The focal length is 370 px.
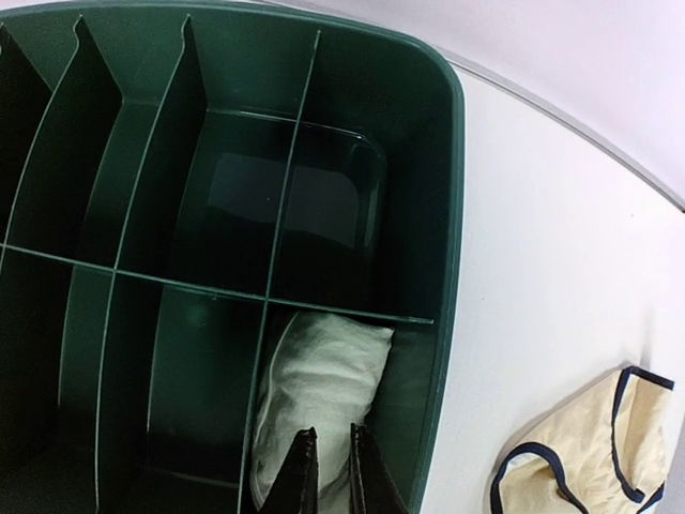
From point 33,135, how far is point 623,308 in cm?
45.4

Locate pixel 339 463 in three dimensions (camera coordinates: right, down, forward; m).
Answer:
(0.002, 0.088, 0.141)

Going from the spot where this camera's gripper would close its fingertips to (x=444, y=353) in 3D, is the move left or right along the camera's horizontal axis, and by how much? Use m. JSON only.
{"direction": "right", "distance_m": 0.038}

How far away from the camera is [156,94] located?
0.189 meters

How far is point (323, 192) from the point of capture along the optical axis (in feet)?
0.682

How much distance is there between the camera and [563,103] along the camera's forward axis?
25.6 cm

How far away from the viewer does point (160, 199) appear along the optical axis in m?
0.158

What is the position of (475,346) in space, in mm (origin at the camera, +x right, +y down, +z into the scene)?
(88, 55, 214)

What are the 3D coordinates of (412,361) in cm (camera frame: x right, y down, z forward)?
(2.9, 3.9, 13.4)

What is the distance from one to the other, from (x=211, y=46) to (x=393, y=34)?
85 millimetres

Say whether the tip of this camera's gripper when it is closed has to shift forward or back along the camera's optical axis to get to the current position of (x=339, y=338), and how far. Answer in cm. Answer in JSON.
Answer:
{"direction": "forward", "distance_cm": 5.6}

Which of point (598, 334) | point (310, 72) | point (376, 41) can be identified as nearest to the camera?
point (376, 41)

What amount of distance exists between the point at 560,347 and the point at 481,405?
77 mm

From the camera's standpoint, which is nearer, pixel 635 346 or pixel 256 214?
pixel 256 214

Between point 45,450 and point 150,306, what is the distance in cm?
11.5

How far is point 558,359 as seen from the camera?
0.224 metres

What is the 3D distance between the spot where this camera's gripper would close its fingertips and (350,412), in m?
0.055

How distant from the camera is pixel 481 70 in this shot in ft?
0.816

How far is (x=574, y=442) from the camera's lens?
197 mm

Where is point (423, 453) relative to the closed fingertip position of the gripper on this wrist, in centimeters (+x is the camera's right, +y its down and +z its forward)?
(3.1, 1.6, 2.0)

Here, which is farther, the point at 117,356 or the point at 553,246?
the point at 553,246

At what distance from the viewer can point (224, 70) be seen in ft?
0.550

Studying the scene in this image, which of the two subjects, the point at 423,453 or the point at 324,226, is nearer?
the point at 423,453

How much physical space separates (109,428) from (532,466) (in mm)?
256

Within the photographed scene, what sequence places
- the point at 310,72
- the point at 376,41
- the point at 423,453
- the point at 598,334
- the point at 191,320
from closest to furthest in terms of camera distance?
the point at 423,453
the point at 376,41
the point at 310,72
the point at 191,320
the point at 598,334

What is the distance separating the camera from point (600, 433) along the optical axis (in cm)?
20.0

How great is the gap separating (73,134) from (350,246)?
164mm
